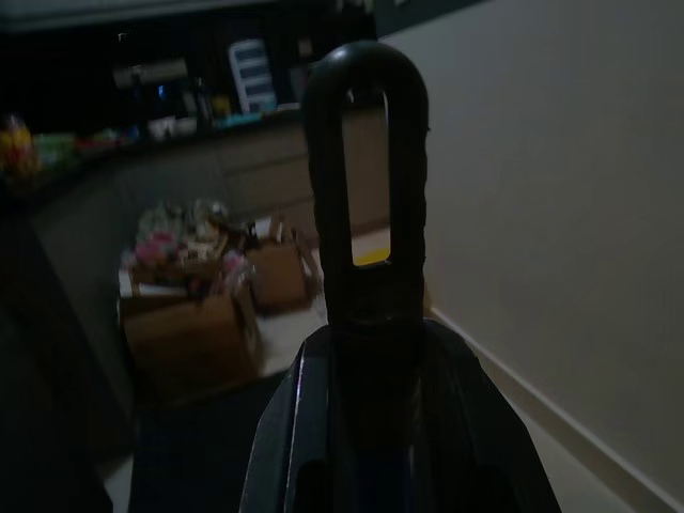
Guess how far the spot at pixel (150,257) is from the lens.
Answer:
1019 millimetres
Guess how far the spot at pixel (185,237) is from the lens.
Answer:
1203 millimetres
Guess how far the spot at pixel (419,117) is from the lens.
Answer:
77 millimetres
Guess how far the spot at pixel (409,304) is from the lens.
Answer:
87 millimetres
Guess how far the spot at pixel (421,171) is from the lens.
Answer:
80 millimetres
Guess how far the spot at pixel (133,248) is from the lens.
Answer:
1265 millimetres
